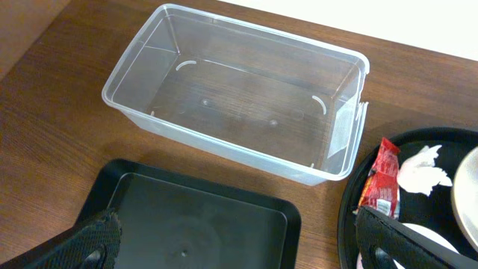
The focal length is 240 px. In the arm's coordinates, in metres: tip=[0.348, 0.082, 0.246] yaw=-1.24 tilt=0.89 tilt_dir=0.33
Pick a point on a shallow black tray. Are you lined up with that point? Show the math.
Shallow black tray: pixel (199, 223)
Where the gripper would land if lowered vertically: (239, 239)
Error right in the picture ≈ -0.054 m
Error up in the picture ≈ 0.019 m
Picture right, in the arm's axes = (cos(yaw), sin(yaw)) = (cos(-1.24), sin(-1.24)) = (0.325, -0.946)
Picture up, in the arm's axes = (-sin(yaw), cos(yaw)) = (0.946, 0.325)
Move = error right · picture right + error up · picture up = -0.054 · (0.325, -0.946) + 0.019 · (0.946, 0.325) = (0.000, 0.057) m
New position = tip + move = (0.348, 0.082) + (0.000, 0.057) = (0.348, 0.139) m
Distance to move = √(0.000² + 0.057²) = 0.057 m
Lined up (within 0.02 m)? 0.057 ≥ 0.02, so no
